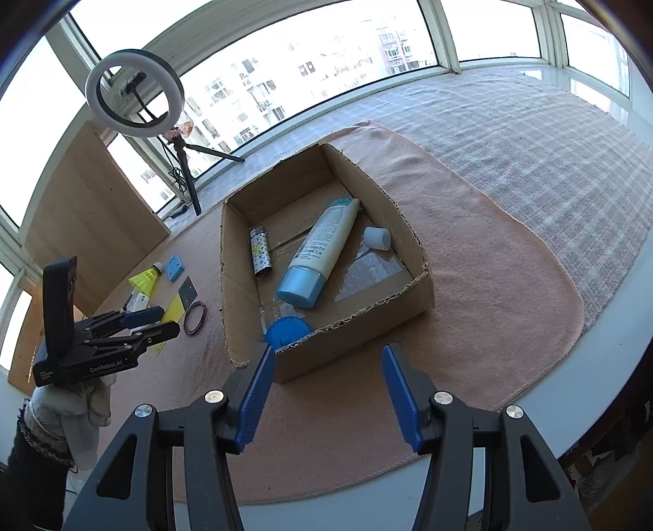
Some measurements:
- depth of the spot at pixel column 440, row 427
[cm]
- about 6.4 cm
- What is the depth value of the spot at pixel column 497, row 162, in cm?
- about 26.1 cm
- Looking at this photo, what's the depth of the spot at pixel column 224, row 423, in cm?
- about 6.6 cm
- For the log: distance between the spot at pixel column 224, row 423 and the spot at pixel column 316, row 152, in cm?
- about 33.8 cm
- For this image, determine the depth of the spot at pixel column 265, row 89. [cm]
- about 50.6 cm
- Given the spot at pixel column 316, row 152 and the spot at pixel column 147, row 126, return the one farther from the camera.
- the spot at pixel column 147, row 126
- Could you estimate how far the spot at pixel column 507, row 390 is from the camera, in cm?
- about 14.4 cm
